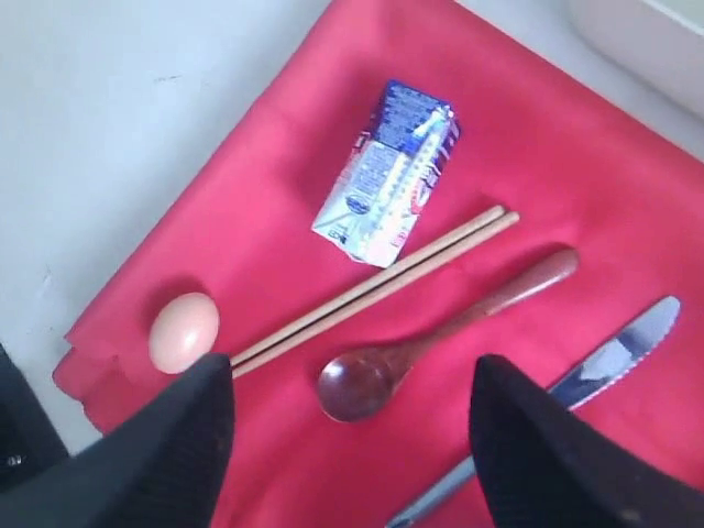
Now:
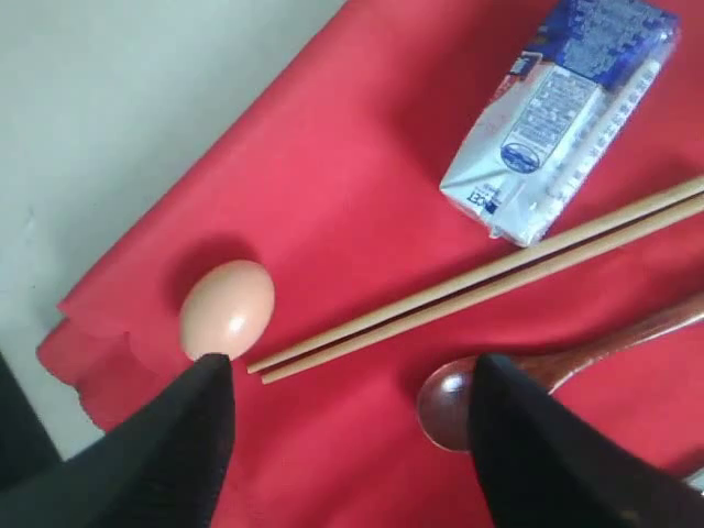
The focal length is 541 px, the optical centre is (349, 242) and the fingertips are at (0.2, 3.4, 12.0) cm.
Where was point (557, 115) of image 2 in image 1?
[377, 174]
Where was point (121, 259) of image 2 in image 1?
[110, 297]
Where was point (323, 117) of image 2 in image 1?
[245, 181]
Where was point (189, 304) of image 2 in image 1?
[156, 330]
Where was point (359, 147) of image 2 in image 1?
[270, 202]
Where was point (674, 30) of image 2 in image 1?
[448, 113]
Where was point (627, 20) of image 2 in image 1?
[416, 108]
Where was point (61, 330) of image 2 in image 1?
[69, 357]
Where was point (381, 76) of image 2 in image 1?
[281, 151]
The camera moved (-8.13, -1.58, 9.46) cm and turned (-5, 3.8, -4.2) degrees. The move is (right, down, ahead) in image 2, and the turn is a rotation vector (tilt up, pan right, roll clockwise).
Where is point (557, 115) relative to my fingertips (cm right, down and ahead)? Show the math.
Same point in image 1: (377, 174)
Lens distortion: small
Corrected for the turn = (377, 174) rotated by (5, -3.8, 4.2) degrees = (348, 127)
Disparity in x = 348 - 557 = -209 px
Pixels from centre = 348 - 349 = -1 px
Depth = (focal length · move right - pixels from centre · move ahead) / disparity = (541 · (-8.13) - (-1) · 9.46) / (-209) = (-4398.33 - (-9.46)) / (-209) = -4388.87 / (-209) = 21.0 cm
Right of the camera = (x - centre x) · depth / focal length = (557 - 349) · 21.0 / 541 = 8.1 cm
Down from the camera = (y - centre y) · depth / focal length = (115 - 242) · 21.0 / 541 = -4.9 cm
Offset = (right, down, depth) - fingertips = (8.1, -4.9, 21.0) - (0.2, 3.4, 12.0) = (7.9, -8.3, 9.0) cm
Between the fingers? no
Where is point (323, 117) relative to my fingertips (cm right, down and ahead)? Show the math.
Same point in image 1: (245, 181)
Lens distortion: small
Corrected for the turn = (245, 181) rotated by (5, -3.8, 4.2) degrees = (212, 122)
Disparity in x = 212 - 323 = -111 px
Pixels from centre = 212 - 349 = -137 px
Depth = (focal length · move right - pixels from centre · move ahead) / disparity = (541 · (-8.13) - (-137) · 9.46) / (-111) = (-4398.33 - (-1296.02)) / (-111) = -3102.31 / (-111) = 27.9 cm
Right of the camera = (x - centre x) · depth / focal length = (323 - 349) · 27.9 / 541 = -1.3 cm
Down from the camera = (y - centre y) · depth / focal length = (117 - 242) · 27.9 / 541 = -6.4 cm
Offset = (right, down, depth) - fingertips = (-1.3, -6.4, 27.9) - (0.2, 3.4, 12.0) = (-1.5, -9.8, 15.9) cm
Between the fingers? no
